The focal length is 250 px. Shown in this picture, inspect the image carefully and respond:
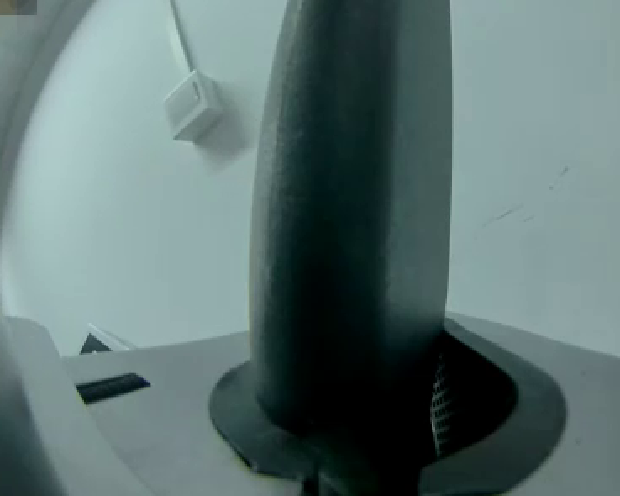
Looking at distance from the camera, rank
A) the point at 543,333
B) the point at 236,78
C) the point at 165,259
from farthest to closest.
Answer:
the point at 165,259 → the point at 236,78 → the point at 543,333

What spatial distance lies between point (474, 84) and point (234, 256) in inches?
17.65

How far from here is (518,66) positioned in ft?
0.660

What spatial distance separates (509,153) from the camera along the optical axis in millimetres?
241

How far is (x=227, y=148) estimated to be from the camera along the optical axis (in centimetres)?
40.3

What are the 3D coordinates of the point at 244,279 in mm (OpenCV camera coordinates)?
(-106, 53, 439)

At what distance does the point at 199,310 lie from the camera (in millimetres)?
487

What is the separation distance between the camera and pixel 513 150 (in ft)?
0.780

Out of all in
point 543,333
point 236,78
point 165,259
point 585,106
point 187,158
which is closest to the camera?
point 585,106

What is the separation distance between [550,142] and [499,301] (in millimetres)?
238

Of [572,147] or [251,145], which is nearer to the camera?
[572,147]

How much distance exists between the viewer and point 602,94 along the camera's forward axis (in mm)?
154

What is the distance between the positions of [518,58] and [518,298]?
0.349m

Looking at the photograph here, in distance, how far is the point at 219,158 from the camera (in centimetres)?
41.3

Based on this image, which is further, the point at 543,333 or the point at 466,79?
the point at 543,333

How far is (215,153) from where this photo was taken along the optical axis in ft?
1.356

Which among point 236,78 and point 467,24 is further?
point 236,78

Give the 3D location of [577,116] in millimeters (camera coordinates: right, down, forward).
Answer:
(354, -159, 184)

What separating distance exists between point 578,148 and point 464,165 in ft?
0.577

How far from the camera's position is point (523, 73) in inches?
7.91

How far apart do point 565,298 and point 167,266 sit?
0.669 m

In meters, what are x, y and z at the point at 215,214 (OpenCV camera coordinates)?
(-0.158, -0.051, 0.436)

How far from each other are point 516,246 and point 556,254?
66 millimetres
